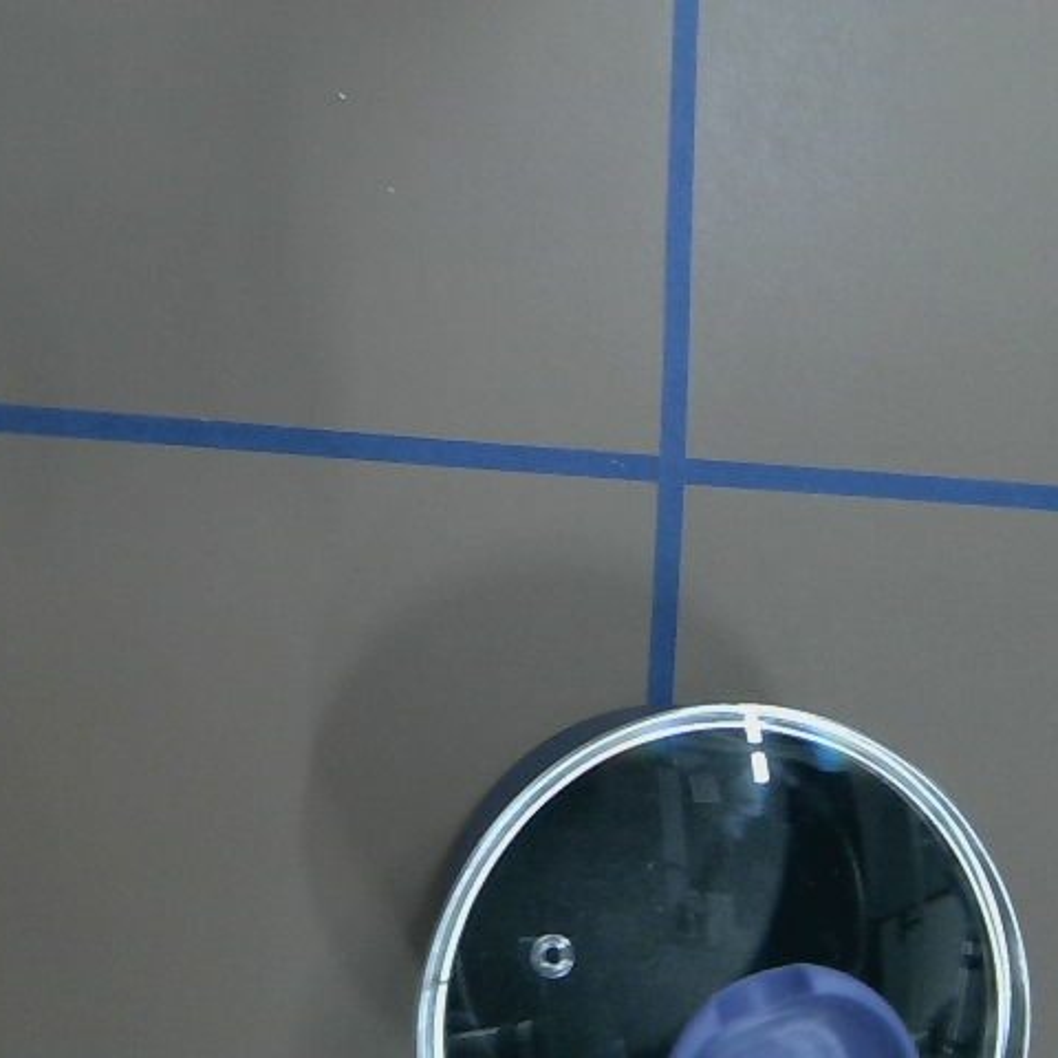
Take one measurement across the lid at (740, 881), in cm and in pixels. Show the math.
Actual span: about 15.8 cm
Edge pixels: (455, 881), (999, 881)
Span in the image = 999 - 455 = 544 px
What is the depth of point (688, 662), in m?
0.381
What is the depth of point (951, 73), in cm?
41.0
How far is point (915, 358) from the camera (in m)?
0.400
